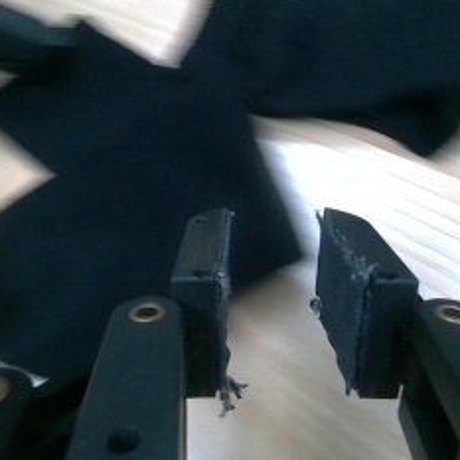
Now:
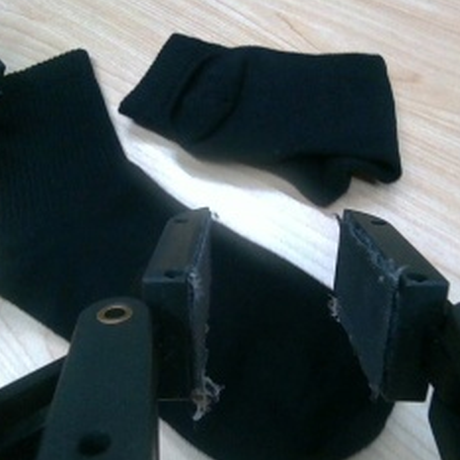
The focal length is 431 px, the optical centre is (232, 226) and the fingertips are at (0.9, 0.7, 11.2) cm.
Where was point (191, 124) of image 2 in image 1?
[261, 75]
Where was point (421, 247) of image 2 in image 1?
out of view
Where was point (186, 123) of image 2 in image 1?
[256, 75]
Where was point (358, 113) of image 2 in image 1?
out of view
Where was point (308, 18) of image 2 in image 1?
out of view
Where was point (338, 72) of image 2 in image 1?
[423, 4]
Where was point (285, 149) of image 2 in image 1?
[376, 94]
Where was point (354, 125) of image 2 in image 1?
[459, 60]
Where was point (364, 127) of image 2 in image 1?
out of view
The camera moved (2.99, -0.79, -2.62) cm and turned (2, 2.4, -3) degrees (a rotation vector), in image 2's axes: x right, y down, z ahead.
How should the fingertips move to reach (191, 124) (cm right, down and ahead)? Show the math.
Match in image 1: (261, 75)
Lens distortion: small
With the camera's turn undone = (261, 75) rotated by (-2, -2.4, 3) degrees = (250, 93)
Parallax in x = 250 − 191 = 59 px
Pixels from centre = 250 − 232 = 18 px
Depth = (focal length × move right − pixels from centre × move ahead) ÷ parallax = (431 × 2.99 − 18 × (-2.62)) ÷ 59 = (1288.69 − (-47.16)) ÷ 59 = 1335.85 ÷ 59 = 22.6 cm
Right of the camera = (x − centre x) × depth ÷ focal length = (191 − 232) × 22.6 ÷ 431 = -2.1 cm
Down from the camera = (y − centre y) × depth ÷ focal length = (124 − 226) × 22.6 ÷ 431 = -5.3 cm
Offset = (right, down, depth) − fingertips = (-2.1, -5.3, 22.6) − (0.9, 0.7, 11.2) = (-3.0, -6.0, 11.4) cm
If I closed now, would that point be between the fingertips? no
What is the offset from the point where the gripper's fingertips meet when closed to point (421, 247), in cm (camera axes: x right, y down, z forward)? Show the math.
Match in image 1: out of view, so can't triangulate
Depth ≈ 19.2 cm
Right of the camera = (x − centre x) × depth ÷ focal length = (421 − 232) × 19.2 ÷ 431 = 8.4 cm
Down from the camera = (y − centre y) × depth ÷ focal length = (247 − 226) × 19.2 ÷ 431 = 0.9 cm
Offset = (right, down, depth) − fingertips = (8.4, 0.9, 19.2) − (0.9, 0.7, 11.2) = (7.5, 0.2, 8.0) cm
If I closed now, would that point be between the fingertips? no
